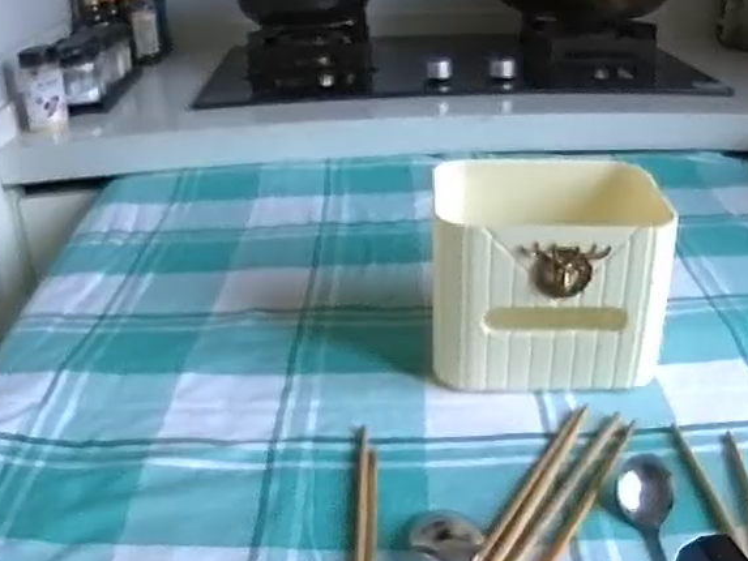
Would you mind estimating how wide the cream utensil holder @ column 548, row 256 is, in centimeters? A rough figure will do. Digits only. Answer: 16
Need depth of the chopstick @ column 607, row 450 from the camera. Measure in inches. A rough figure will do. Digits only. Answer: 19
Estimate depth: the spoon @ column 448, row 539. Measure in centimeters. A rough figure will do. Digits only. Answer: 42
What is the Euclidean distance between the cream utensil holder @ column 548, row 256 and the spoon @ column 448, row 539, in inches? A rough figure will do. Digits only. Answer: 7
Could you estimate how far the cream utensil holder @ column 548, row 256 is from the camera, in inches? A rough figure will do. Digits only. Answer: 19
